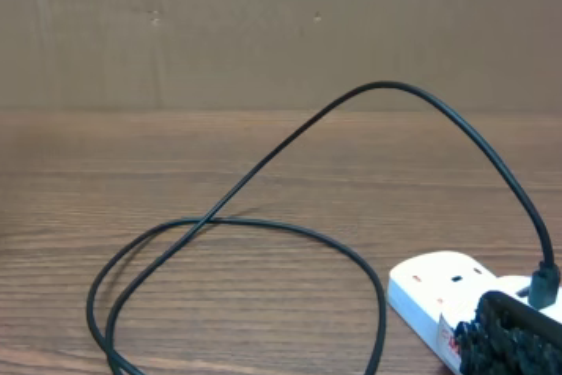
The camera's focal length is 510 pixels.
Operator: The black plug @ (543, 287) sideways from the fingers: how far? Use centimetres.
Robot: right 15.6 cm
Operator: Along the tool's pointing axis, how far past the tip is the black plug @ (543, 287)? Use centimetres.
Robot: 12.5 cm
